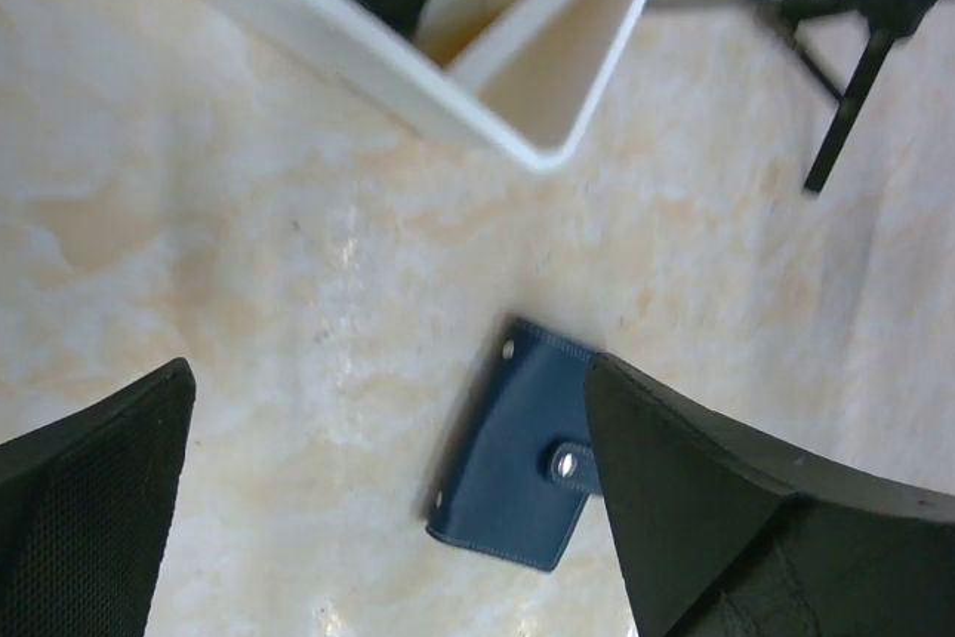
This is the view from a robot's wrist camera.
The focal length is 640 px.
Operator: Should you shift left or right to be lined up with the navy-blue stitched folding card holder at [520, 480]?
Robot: I'd say right.
